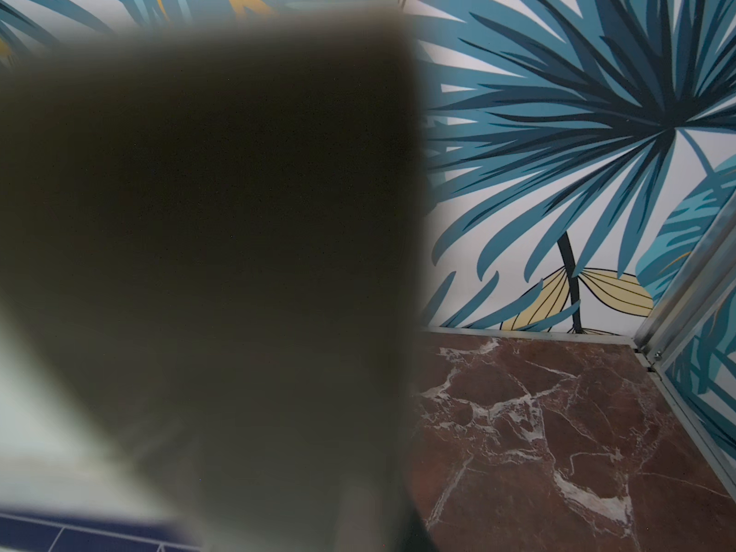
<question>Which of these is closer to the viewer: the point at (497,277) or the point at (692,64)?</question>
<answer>The point at (692,64).</answer>
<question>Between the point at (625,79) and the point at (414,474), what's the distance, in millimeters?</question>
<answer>430 mm.</answer>
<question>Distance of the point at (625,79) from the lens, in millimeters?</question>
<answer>318 mm.</answer>
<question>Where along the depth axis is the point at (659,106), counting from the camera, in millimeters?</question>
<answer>329 mm.</answer>
